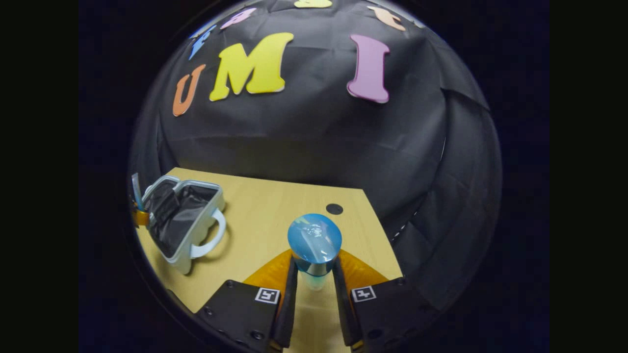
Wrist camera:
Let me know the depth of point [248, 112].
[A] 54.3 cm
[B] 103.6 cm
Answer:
[A] 54.3 cm
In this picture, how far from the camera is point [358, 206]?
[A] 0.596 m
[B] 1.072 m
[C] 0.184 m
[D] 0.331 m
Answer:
[A] 0.596 m
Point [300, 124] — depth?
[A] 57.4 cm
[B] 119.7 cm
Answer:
[A] 57.4 cm
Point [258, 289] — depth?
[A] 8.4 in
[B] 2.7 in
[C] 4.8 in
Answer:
[B] 2.7 in
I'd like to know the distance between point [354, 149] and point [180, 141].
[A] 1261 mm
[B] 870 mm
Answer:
[B] 870 mm
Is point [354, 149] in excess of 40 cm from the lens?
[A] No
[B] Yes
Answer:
[B] Yes
